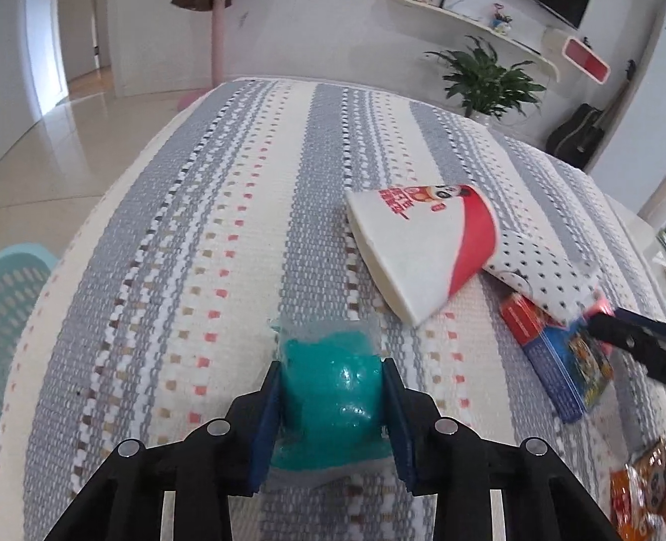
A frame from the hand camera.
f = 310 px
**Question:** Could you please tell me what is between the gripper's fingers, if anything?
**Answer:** A shiny teal packet with clear edges is between the gripper's fingers.

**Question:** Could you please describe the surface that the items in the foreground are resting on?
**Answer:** They are resting on a woven cloth with grey and cream stripes and small red and brown dashes.

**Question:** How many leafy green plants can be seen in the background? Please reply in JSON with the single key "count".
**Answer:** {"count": 1}

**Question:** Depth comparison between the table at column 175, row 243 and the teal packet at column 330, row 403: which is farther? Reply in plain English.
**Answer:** From the camera's viewpoint, the farther of the table at column 175, row 243 and the teal packet at column 330, row 403 is the table.

